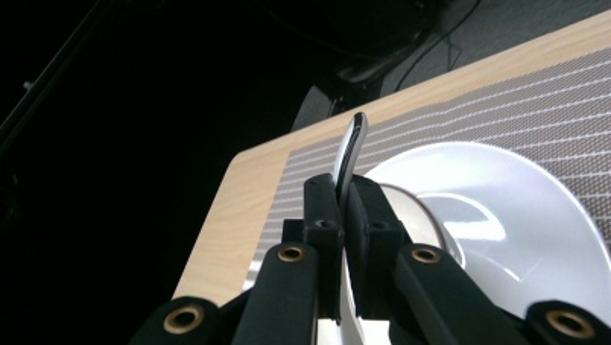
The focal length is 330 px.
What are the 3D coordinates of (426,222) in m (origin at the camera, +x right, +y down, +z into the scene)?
(0.057, 0.024, 0.155)

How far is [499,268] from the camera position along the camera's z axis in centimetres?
18.4

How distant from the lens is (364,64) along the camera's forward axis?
1.664 meters

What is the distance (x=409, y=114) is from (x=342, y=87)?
1.477 meters

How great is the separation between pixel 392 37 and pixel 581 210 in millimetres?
1538

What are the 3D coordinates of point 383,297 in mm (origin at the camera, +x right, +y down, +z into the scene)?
(18, 29, 77)

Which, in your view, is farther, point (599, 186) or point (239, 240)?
point (239, 240)

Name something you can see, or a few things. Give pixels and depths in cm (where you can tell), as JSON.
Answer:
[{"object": "spoon handle", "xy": [351, 143]}, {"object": "saucer", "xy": [532, 222], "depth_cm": 17.9}]

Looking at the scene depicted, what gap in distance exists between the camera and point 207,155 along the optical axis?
1262 millimetres

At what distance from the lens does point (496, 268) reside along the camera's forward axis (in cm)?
18.5

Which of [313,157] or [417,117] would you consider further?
[313,157]

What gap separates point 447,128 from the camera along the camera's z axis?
26.8 centimetres

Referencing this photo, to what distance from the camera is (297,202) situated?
0.374 meters

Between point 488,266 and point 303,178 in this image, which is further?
point 303,178

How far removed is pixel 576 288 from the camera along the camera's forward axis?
15.2 cm

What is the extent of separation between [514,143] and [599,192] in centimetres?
5.8

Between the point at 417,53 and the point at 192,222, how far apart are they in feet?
3.919

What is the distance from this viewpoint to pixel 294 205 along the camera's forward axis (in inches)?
14.86
